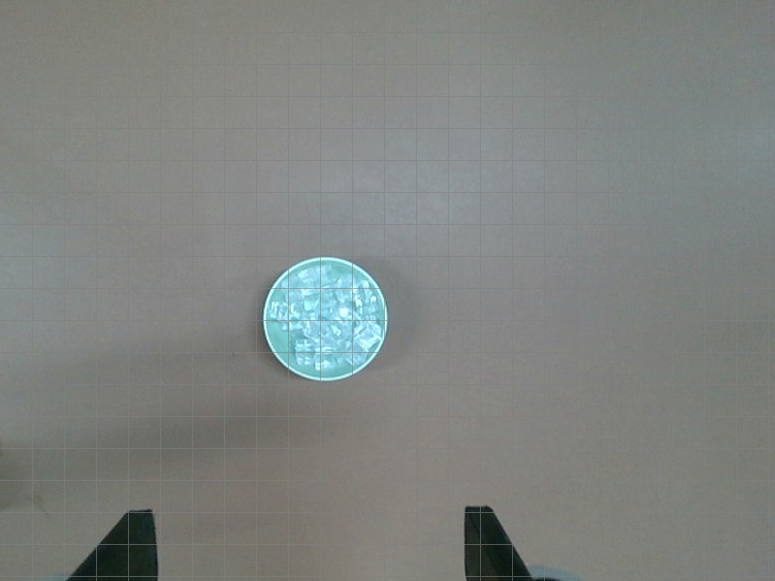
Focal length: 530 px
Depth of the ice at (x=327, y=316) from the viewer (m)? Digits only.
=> 0.584
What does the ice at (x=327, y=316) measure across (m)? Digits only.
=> 0.111
